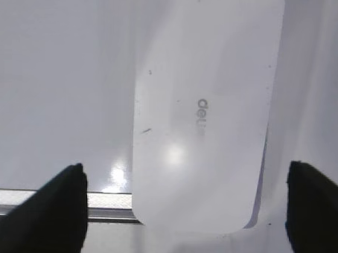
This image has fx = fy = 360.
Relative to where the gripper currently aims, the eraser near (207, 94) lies 1.0 centimetres right and 1.2 centimetres up.
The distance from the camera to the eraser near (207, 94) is 16.3 centimetres.
